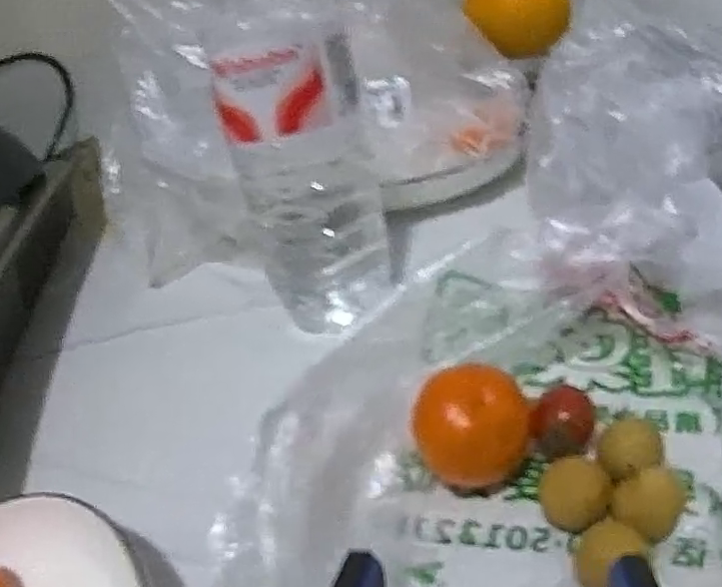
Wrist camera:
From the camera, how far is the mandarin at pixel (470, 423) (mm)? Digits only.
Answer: 202
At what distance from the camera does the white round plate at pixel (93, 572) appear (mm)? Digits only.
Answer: 210
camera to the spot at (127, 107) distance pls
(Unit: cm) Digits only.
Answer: 37.3
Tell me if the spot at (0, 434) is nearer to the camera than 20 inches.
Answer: Yes.
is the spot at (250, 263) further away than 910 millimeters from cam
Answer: No.
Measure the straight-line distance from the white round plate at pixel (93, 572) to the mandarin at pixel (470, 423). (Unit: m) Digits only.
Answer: 0.160
